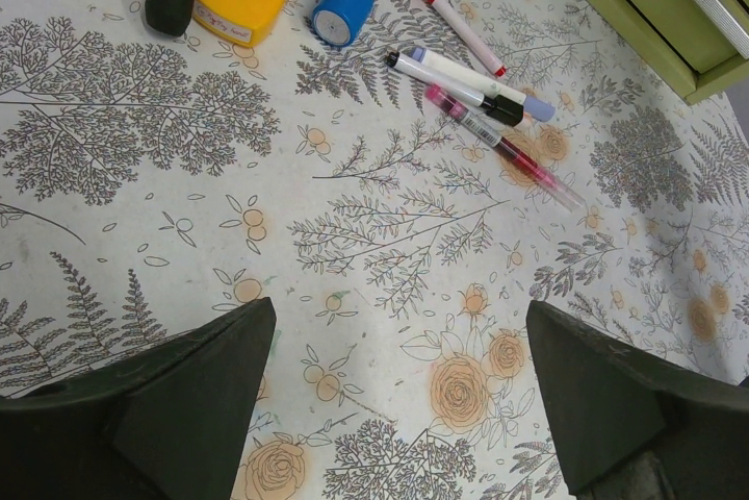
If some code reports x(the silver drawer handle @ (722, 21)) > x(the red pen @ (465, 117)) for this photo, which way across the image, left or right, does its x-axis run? right
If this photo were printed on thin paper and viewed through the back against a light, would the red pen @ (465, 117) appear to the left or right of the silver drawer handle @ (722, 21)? right
